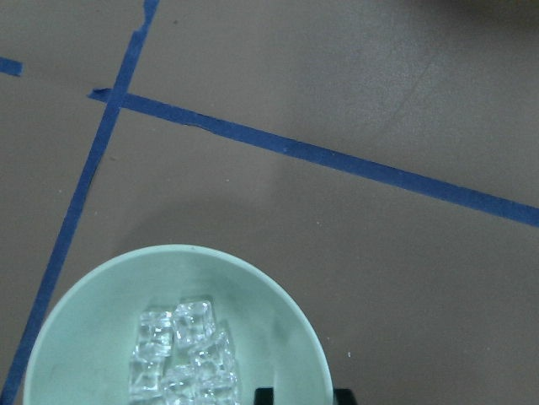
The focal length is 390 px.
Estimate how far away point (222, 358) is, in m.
0.21
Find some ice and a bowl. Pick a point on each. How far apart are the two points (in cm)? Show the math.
Ice: at (194, 322), depth: about 21.4 cm
Bowl: at (79, 359), depth: about 19.5 cm
Gap across the image: about 5.5 cm
Depth gap = 21.4 - 19.5 = 1.9 cm
Total distance = sqrt(gap across the image^2 + depth gap^2) = sqrt(5.5^2 + 1.9^2) = 5.8 cm
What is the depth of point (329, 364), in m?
0.21
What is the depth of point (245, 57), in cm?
23.8
